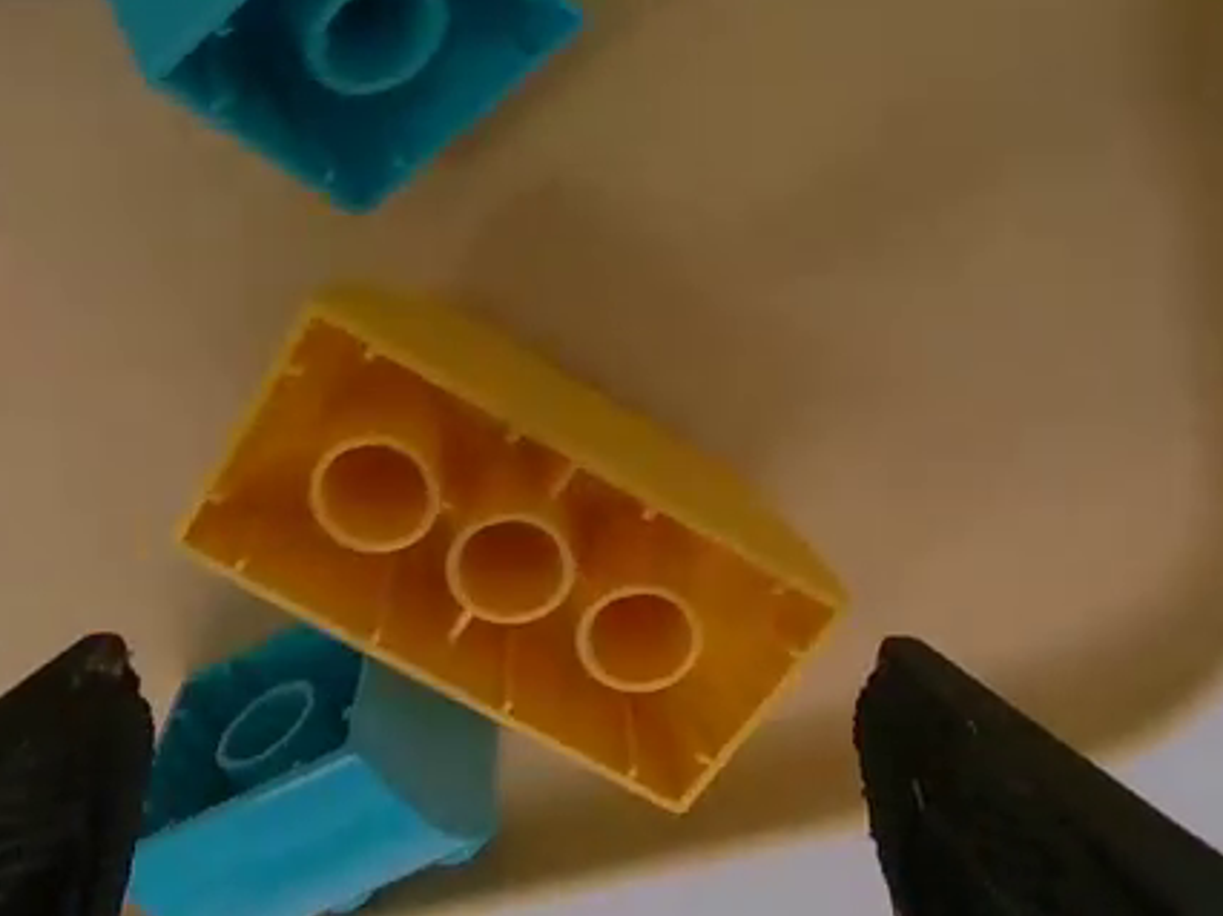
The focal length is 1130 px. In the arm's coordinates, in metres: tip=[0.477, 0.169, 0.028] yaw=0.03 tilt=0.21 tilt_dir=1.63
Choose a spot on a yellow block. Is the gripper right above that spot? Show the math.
Yellow block: pixel (518, 547)
Spot straight below the gripper: (498, 590)
Gap right in the picture ≈ 0.002 m
Gap up in the picture ≈ 0.002 m
Picture right, in the arm's axes = (cos(yaw), sin(yaw)) = (cos(0.03), sin(0.03)) = (1.000, 0.030)
Picture up, in the arm's axes = (-sin(yaw), cos(yaw)) = (-0.030, 1.000)
Move = gap right · picture right + gap up · picture up = 0.002 · (1.000, 0.030) + 0.002 · (-0.030, 1.000) = (0.002, 0.002) m
Goal = tip + move = (0.477, 0.169) + (0.002, 0.002) = (0.479, 0.171) m
Length of the move = √(0.002² + 0.002²) = 0.003 m
Lined up (within 0.02 m)? 0.003 < 0.02, so yes
